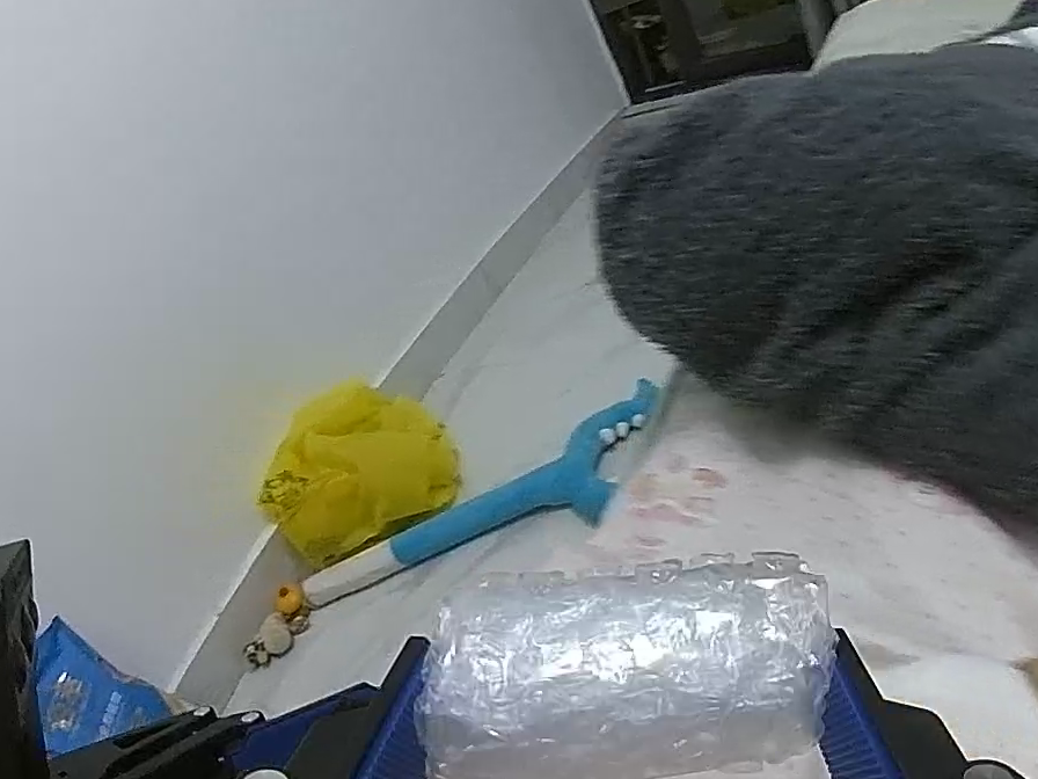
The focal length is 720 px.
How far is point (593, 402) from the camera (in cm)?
118.3
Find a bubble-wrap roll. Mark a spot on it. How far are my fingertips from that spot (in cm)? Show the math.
Where the fingertips would meet: pixel (632, 655), depth ≈ 12.9 cm
Bubble-wrap roll: pixel (674, 667), depth ≈ 10.0 cm
Forward = object depth - fingertip depth = 10.0 - 12.9 = -2.9 cm
Right of the fingertips ≈ 0.6 cm
Down from the fingertips ≈ -0.6 cm
Straight-line distance = √(forward² + right² + down²) = √((-2.9)² + 0.6² + (-0.6)²) = 3.0 cm
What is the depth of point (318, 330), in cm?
119.1
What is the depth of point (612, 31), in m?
2.082
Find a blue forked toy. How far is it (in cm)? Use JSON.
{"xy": [571, 478], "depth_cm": 100.1}
